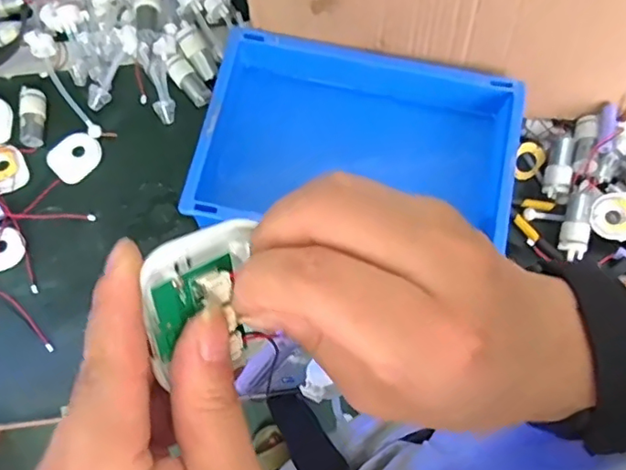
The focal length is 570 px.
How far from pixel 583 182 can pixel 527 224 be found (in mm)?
70

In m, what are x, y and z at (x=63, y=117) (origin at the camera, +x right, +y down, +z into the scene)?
(-0.292, -0.134, 0.669)

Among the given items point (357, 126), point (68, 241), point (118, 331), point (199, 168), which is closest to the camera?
point (118, 331)

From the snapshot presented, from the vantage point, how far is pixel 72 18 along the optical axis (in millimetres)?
679

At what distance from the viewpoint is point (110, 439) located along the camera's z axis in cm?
12.9

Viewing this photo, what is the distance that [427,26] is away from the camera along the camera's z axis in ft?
2.020

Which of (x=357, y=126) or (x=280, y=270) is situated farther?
(x=357, y=126)

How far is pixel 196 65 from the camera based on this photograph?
2.250 feet

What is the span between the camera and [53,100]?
2.211ft

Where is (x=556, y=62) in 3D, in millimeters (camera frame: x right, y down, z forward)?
(252, -176, 636)

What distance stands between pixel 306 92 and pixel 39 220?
0.329 meters

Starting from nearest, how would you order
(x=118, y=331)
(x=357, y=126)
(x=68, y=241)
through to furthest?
(x=118, y=331)
(x=68, y=241)
(x=357, y=126)

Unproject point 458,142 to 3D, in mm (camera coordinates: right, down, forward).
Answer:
(161, -100, 666)

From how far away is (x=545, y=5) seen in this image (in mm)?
596

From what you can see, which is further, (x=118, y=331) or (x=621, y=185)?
(x=621, y=185)

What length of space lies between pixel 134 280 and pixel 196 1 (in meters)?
0.615

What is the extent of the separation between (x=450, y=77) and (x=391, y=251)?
1.723ft

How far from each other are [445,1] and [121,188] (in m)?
0.392

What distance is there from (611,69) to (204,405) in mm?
622

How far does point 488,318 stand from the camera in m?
0.143

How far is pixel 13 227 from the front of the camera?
61.1cm

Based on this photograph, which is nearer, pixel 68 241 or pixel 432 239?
pixel 432 239

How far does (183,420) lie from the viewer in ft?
0.495
